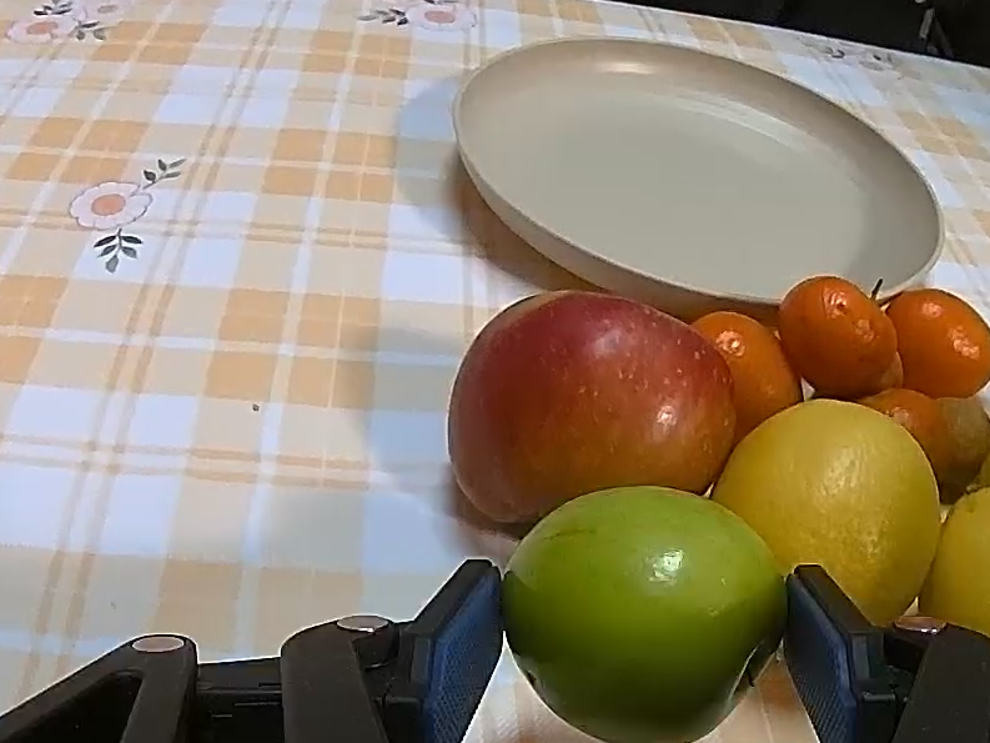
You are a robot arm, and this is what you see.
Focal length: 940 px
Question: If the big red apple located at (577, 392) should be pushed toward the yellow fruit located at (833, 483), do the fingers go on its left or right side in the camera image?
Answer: left

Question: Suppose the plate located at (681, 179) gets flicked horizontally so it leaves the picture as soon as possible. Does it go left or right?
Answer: right

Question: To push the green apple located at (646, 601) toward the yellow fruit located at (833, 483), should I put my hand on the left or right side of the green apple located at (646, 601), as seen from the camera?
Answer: left

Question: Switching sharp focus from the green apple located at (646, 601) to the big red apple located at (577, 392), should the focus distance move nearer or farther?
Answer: farther

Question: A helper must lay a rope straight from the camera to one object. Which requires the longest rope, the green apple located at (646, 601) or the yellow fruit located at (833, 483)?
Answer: the yellow fruit

